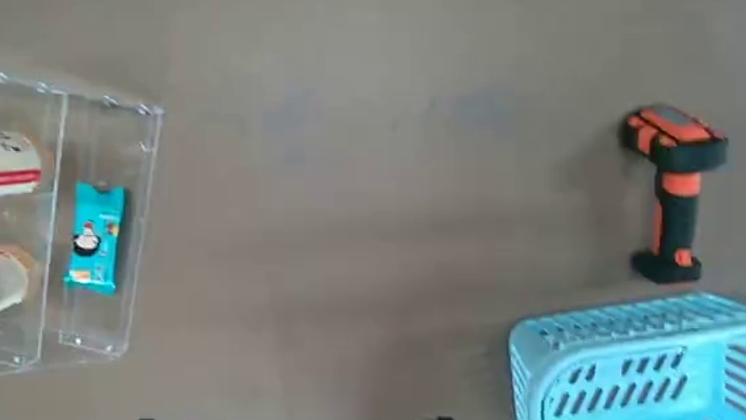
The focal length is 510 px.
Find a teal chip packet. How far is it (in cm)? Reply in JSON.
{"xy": [99, 205], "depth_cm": 57.4}
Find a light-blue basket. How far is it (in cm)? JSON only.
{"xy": [631, 389], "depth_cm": 66.4}
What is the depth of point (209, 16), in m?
0.563
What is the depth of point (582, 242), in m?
0.620
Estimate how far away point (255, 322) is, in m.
0.652
